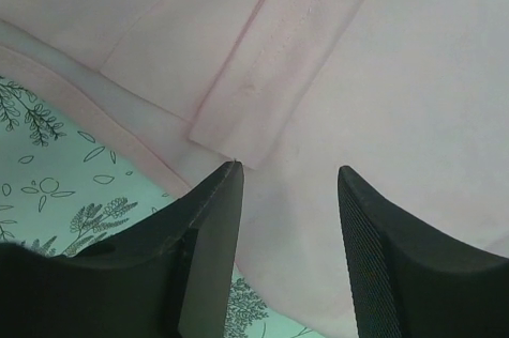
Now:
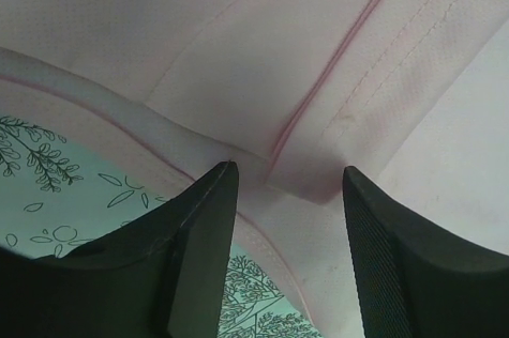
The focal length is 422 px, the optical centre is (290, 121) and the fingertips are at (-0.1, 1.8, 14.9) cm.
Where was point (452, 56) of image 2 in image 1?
[320, 39]
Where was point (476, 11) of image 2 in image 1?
[329, 6]
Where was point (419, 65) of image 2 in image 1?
[297, 47]
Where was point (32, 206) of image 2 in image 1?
[25, 159]
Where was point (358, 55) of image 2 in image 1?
[253, 39]
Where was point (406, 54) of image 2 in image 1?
[287, 38]
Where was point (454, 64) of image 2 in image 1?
[323, 45]
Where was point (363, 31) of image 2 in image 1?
[255, 22]
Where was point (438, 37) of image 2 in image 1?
[307, 26]
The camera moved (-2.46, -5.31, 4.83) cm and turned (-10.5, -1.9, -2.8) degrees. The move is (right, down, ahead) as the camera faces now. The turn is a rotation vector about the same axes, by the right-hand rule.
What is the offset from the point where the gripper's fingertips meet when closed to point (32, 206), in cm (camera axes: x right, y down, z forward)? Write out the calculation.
Same point in image 1: (25, 159)
Lens distortion: small
With the camera's turn undone = (25, 159) rotated by (10.5, 1.9, 2.8) degrees = (44, 69)
Shift in y = 69 - 206 = -137 px
Pixels from centre = 69 - 121 = -52 px
Depth = (focal length * move down - pixels from centre * move ahead) / shift = (422 * (-5.31) - (-52) * 4.83) / (-137) = (-2240.82 - (-251.16)) / (-137) = -1989.66 / (-137) = 14.5 cm
Right of the camera: about -9.0 cm
Down from the camera: about 3.0 cm
From the fingertips = (right, down, depth) - fingertips = (-9.0, 3.0, 14.5) - (-0.1, 1.8, 14.9) = (-8.9, 1.2, -0.4) cm
Between the fingers? no
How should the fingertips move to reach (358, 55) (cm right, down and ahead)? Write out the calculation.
Same point in image 1: (253, 39)
Lens distortion: small
With the camera's turn undone = (253, 39) rotated by (10.5, 1.9, 2.8) degrees = (272, -46)
Shift in y = -46 - 55 = -101 px
Pixels from centre = -46 - 121 = -167 px
Depth = (focal length * move down - pixels from centre * move ahead) / shift = (422 * (-5.31) - (-167) * 4.83) / (-101) = (-2240.82 - (-806.61)) / (-101) = -1434.21 / (-101) = 14.2 cm
Right of the camera = (x - centre x) * depth / focal length = (358 - 290) * 14.2 / 422 = 2.3 cm
Down from the camera = (y - centre y) * depth / focal length = (55 - 121) * 14.2 / 422 = -2.2 cm
From the fingertips = (right, down, depth) - fingertips = (2.3, -2.2, 14.2) - (-0.1, 1.8, 14.9) = (2.4, -4.0, -0.7) cm
Between the fingers? no
